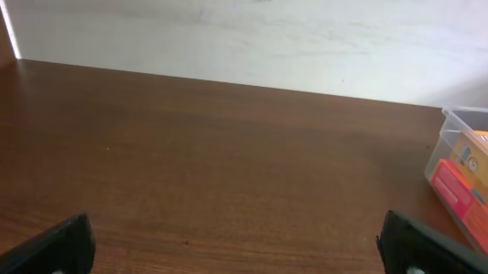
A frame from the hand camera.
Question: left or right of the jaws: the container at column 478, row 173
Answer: right

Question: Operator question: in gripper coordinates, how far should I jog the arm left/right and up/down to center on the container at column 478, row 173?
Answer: right by 0.260 m; down by 0.119 m

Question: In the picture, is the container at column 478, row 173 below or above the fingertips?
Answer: above

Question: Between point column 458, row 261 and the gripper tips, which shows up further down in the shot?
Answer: point column 458, row 261

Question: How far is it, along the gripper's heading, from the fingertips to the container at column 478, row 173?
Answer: about 0.195 m

